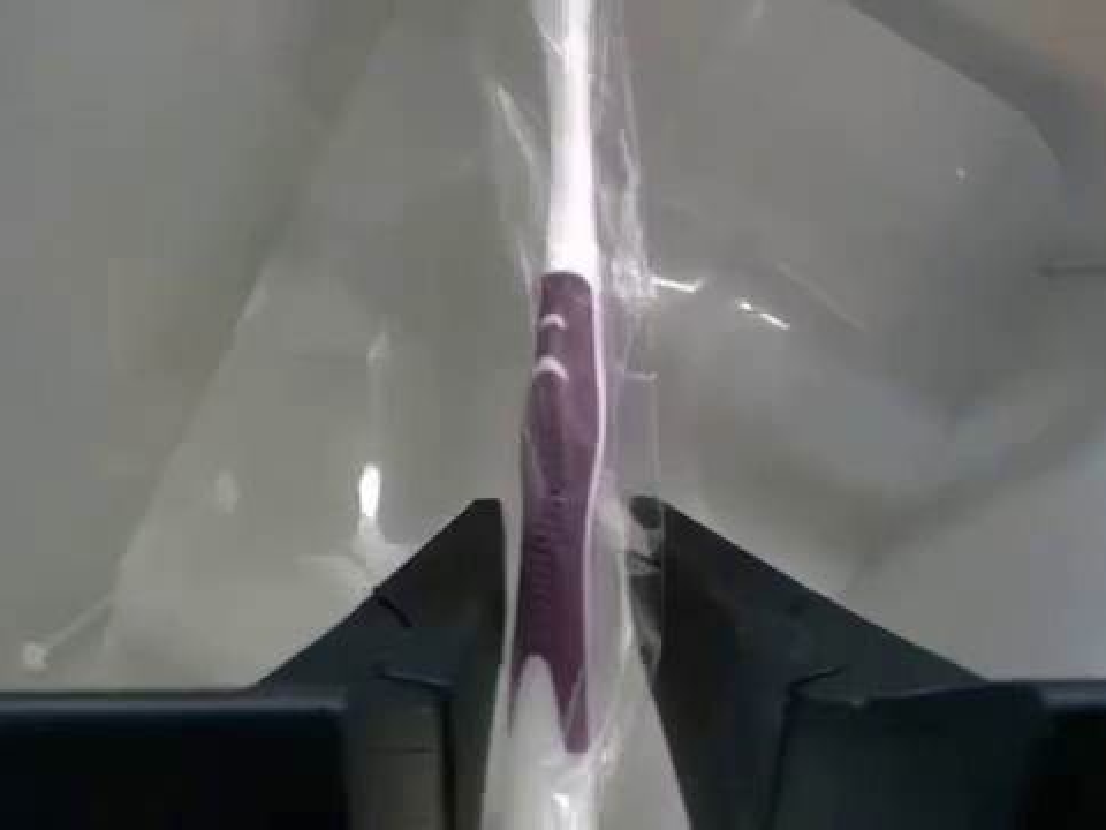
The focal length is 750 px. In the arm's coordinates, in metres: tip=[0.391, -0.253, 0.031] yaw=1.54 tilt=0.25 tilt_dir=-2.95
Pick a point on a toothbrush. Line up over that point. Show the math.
Toothbrush: at (563, 453)
Going straight down, the gripper lands at: (583, 537)
Error right in the picture ~ -0.002 m
Error up in the picture ~ 0.016 m
Picture right, in the arm's axes = (cos(yaw), sin(yaw)) = (cos(1.54), sin(1.54)) = (0.031, 1.000)
Picture up, in the arm's axes = (-sin(yaw), cos(yaw)) = (-1.000, 0.031)
Move = error right * picture right + error up * picture up = -0.002 * (0.031, 1.000) + 0.016 * (-1.000, 0.031) = (-0.016, -0.002) m
Goal = tip + move = (0.391, -0.253) + (-0.016, -0.002) = (0.375, -0.255) m
Length of the move = sqrt((-0.016)**2 + (-0.002)**2) = 0.016 m
Lined up to begin with (within 0.02 m)? 0.016 < 0.02, so yes
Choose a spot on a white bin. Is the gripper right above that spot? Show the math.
White bin: at (153, 312)
Going straight down, the gripper lands at: (583, 537)
Error right in the picture ~ -0.061 m
Error up in the picture ~ 0.032 m
Picture right, in the arm's axes = (cos(yaw), sin(yaw)) = (cos(1.54), sin(1.54)) = (0.031, 1.000)
Picture up, in the arm's axes = (-sin(yaw), cos(yaw)) = (-1.000, 0.031)
Move = error right * picture right + error up * picture up = -0.061 * (0.031, 1.000) + 0.032 * (-1.000, 0.031) = (-0.034, -0.060) m
Goal = tip + move = (0.391, -0.253) + (-0.034, -0.060) = (0.357, -0.313) m
Length of the move = sqrt((-0.034)**2 + (-0.060)**2) = 0.069 m
Lined up (within 0.02 m)? 0.069 >= 0.02, so no
